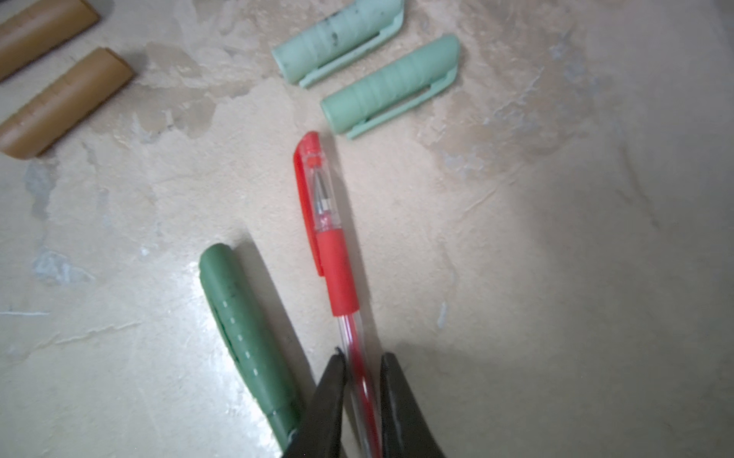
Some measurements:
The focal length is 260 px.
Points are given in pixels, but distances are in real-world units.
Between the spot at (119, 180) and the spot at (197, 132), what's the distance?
About 3.8 cm.
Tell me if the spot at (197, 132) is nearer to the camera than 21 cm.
Yes.
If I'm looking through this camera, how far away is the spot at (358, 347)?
About 9.5 cm.
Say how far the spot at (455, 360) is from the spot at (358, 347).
About 3.7 cm.
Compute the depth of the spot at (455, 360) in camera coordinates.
About 9.8 cm.
